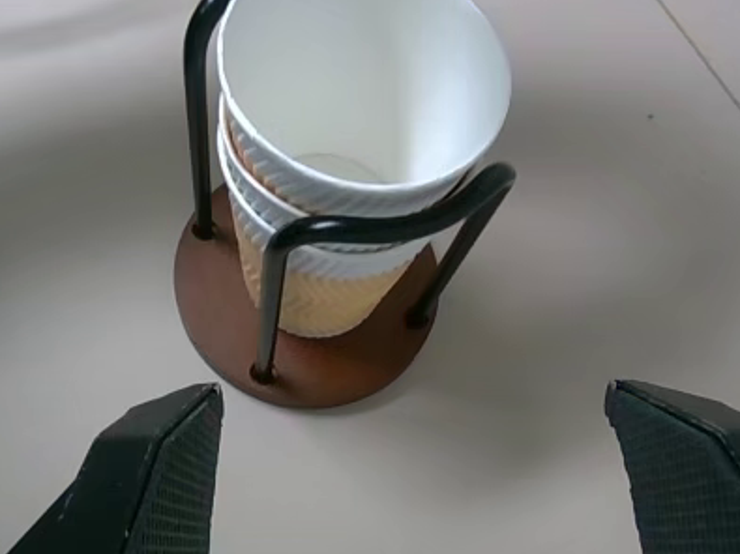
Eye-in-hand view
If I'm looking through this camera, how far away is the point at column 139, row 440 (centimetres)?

8 cm.

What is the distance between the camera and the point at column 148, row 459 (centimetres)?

Maybe 7 cm.

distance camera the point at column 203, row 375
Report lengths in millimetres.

About 280 mm.

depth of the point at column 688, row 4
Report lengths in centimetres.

About 42 cm.

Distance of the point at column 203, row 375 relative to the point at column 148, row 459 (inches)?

Roughly 8 in in a straight line.

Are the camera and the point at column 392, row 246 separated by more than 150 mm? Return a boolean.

true

